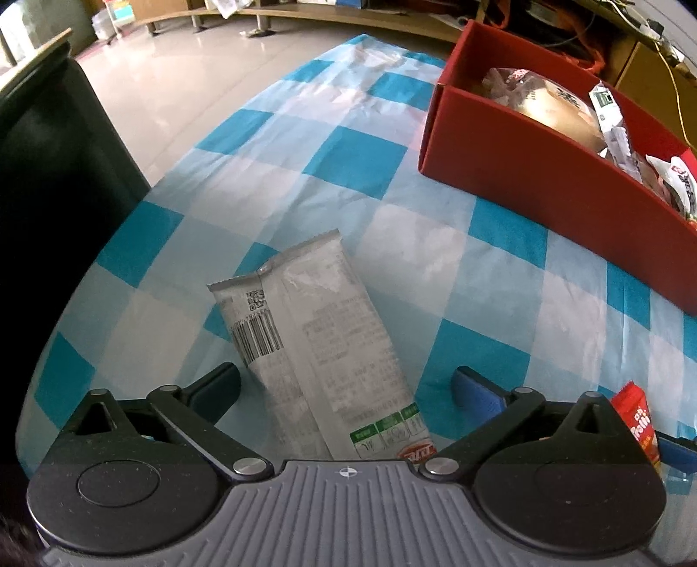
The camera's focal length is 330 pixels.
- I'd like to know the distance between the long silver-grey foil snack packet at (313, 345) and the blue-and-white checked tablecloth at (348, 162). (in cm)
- 12.8cm
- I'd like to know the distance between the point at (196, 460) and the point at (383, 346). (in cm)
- 9.1cm
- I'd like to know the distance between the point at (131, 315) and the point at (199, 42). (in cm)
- 129.1cm
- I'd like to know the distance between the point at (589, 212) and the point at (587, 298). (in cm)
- 5.4cm
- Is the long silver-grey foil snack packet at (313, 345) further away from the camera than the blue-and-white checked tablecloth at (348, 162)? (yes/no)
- No
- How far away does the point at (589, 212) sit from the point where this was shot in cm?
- 15.6cm
